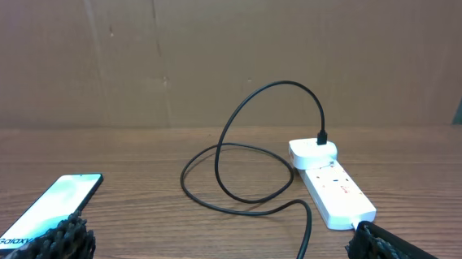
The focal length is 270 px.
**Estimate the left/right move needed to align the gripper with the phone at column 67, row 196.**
left 24.5 centimetres

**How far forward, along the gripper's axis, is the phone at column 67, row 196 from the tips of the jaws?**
approx. 25.4 centimetres

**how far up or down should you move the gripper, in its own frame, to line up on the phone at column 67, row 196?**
down 17.8 centimetres

